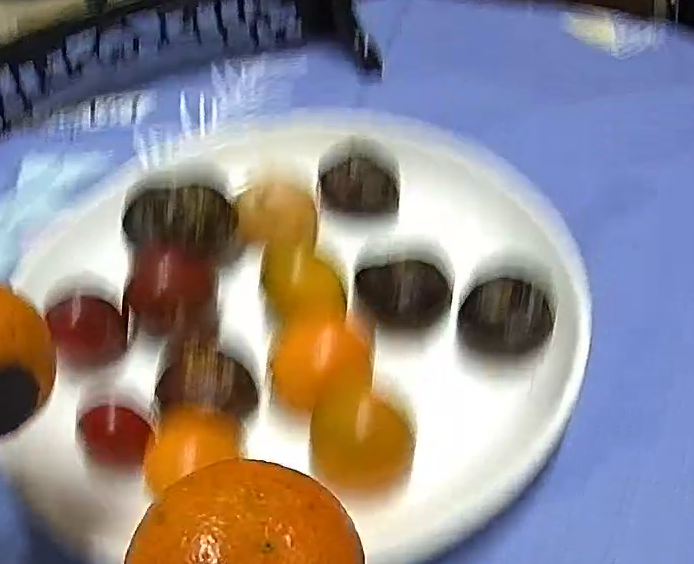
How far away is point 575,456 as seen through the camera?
21.6cm

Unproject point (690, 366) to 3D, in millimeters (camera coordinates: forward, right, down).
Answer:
(241, 152, 27)

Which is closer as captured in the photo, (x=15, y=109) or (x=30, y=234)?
(x=30, y=234)

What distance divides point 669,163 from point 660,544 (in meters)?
0.250

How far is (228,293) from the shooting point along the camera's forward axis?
28.6 cm

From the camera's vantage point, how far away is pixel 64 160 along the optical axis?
42.3cm

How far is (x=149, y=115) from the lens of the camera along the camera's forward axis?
45.8 centimetres

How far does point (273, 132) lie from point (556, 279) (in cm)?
17.4

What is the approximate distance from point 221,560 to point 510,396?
15.9 cm

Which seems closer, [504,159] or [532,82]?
[504,159]

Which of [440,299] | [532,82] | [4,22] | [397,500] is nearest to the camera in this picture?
[397,500]

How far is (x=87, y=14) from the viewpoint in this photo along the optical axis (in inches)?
17.18

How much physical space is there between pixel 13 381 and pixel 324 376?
11.3 cm

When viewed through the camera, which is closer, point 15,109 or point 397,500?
point 397,500

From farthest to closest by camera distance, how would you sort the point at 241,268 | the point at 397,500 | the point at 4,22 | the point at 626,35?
the point at 4,22 → the point at 626,35 → the point at 241,268 → the point at 397,500

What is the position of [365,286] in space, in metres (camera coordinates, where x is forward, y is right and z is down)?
(0.253, 0.008, 0.002)

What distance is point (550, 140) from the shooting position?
37.4 centimetres

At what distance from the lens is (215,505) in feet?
0.318

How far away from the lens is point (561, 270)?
0.806 feet

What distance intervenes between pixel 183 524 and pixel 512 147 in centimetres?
33.0

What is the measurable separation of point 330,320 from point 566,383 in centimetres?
8.7

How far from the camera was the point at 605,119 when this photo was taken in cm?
39.2

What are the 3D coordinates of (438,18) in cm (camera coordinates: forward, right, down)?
(54.4, 9.2, -25.3)
